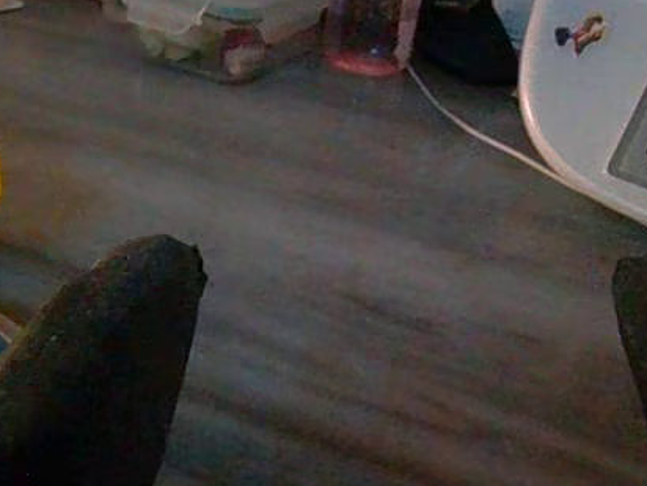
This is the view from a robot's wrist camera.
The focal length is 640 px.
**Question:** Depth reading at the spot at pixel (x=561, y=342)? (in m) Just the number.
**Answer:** 0.253

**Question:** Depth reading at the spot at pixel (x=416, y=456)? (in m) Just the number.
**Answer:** 0.202

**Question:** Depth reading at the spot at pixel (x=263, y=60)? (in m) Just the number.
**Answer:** 0.457

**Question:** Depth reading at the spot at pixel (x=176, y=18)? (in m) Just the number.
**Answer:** 0.409

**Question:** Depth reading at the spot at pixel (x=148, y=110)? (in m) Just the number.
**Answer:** 0.394

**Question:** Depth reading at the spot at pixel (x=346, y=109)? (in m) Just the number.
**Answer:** 0.431

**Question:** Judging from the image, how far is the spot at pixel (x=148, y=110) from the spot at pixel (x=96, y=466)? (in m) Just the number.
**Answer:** 0.351

